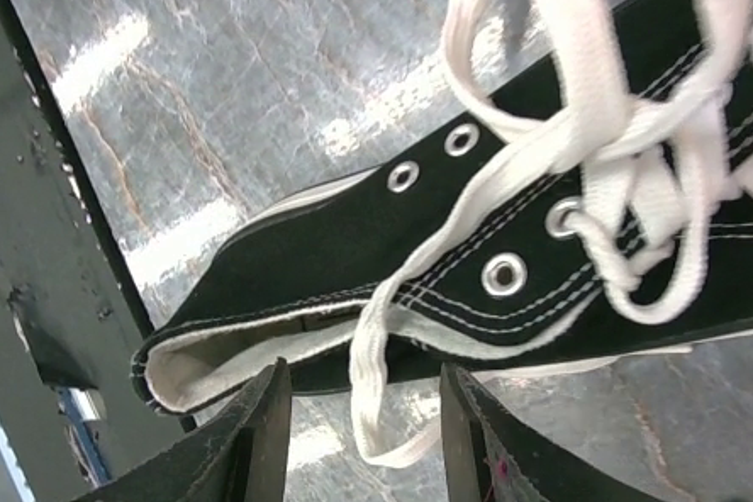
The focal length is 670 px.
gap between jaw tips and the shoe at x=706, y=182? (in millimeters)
approx. 80 mm

